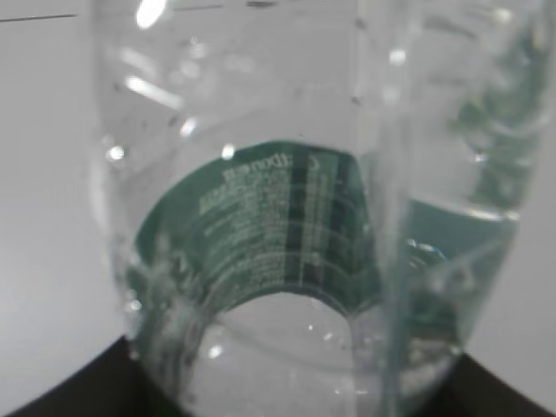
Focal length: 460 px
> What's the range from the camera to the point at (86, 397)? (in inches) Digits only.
2.9
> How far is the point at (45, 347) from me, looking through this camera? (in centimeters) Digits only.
29.9
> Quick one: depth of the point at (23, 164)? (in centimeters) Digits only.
32.1
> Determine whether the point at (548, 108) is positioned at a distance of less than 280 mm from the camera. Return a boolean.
False
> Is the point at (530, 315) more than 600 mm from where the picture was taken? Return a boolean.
False
